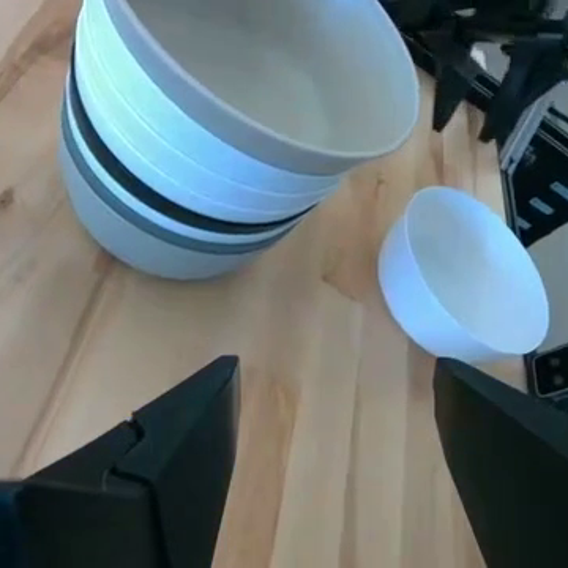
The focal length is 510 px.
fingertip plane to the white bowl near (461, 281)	35.3 cm.
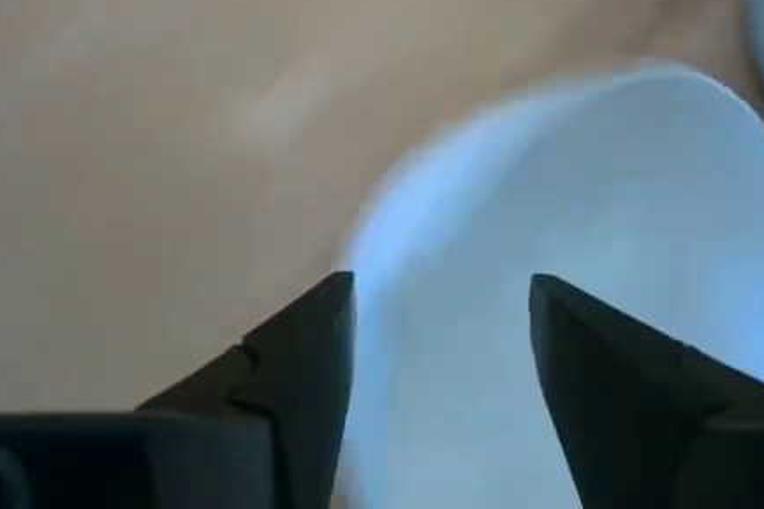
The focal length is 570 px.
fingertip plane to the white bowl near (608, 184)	7.3 cm.
